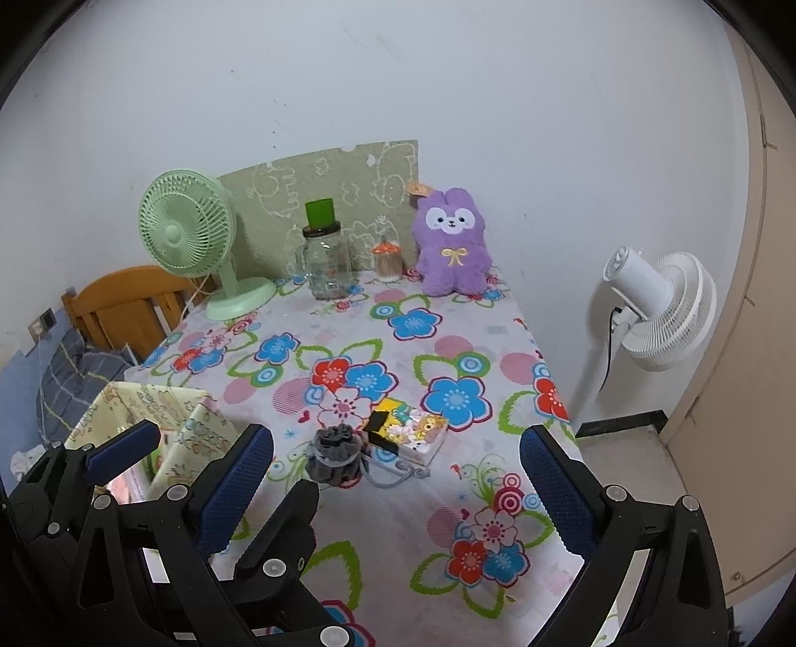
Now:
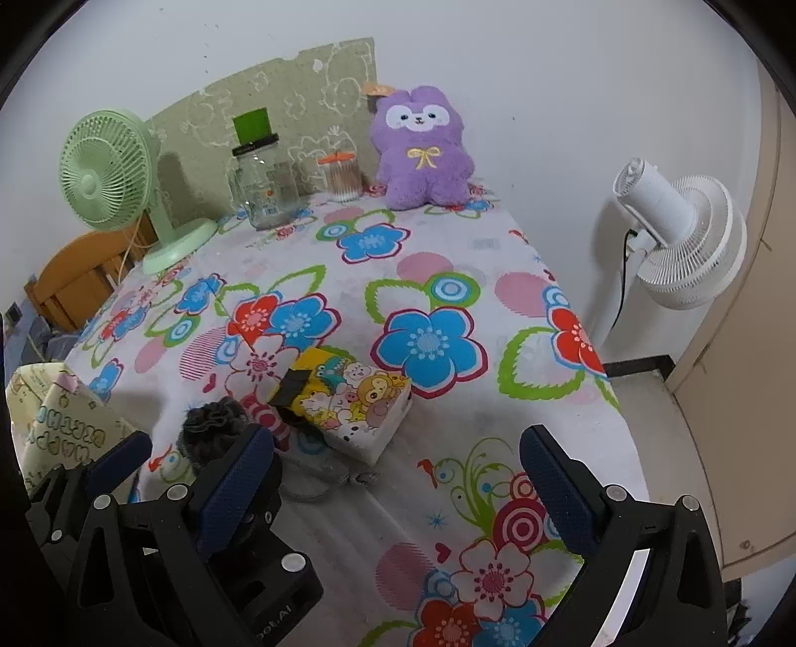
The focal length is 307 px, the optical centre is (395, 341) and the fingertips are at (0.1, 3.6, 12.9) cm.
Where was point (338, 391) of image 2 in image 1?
[407, 424]
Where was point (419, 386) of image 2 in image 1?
[451, 424]
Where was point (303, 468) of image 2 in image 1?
[384, 467]
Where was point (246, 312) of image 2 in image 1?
[324, 369]
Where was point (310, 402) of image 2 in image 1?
[390, 429]
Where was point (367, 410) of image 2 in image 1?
[425, 434]
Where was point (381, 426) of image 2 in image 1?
[433, 443]
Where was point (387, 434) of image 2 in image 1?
[435, 448]
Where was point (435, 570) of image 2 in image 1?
[461, 522]
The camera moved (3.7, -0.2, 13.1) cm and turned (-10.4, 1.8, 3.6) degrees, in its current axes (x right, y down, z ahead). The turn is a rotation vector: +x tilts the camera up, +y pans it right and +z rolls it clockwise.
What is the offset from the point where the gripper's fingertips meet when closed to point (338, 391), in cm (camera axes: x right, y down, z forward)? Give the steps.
Match in image 1: (407, 424)
Lens distortion: small
Corrected for the turn = (407, 424) rotated by (10.4, -1.8, -3.6) degrees = (400, 366)
Parallax in x = 400 - 338 = 62 px
Pixels from centre = 400 - 395 = 5 px
Depth = (focal length · move right - pixels from centre · move ahead) / parallax = (307 · 3.7 - 5 · 13.1) / 62 = (1135.9 - 65.5) / 62 = 1070.4 / 62 = 17.3 cm
Right of the camera = (x - centre x) · depth / focal length = (338 - 395) · 17.3 / 307 = -3.2 cm
Down from the camera = (y - centre y) · depth / focal length = (391 - 341) · 17.3 / 307 = 2.8 cm
Offset = (right, down, depth) - fingertips = (-3.2, 2.8, 17.3) - (0.1, 3.6, 12.9) = (-3.3, -0.8, 4.4) cm
Would the fingertips close on that exact spot? no
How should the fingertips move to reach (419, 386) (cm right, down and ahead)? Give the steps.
Match in image 1: (451, 424)
Lens distortion: too large to triangulate
Depth ≈ 19.4 cm
Right of the camera = (x - centre x) · depth / focal length = (419 - 395) · 19.4 / 307 = 1.5 cm
Down from the camera = (y - centre y) · depth / focal length = (386 - 341) · 19.4 / 307 = 2.8 cm
Offset = (right, down, depth) - fingertips = (1.5, 2.8, 19.4) - (0.1, 3.6, 12.9) = (1.4, -0.8, 6.5) cm
Would the fingertips close on that exact spot? no
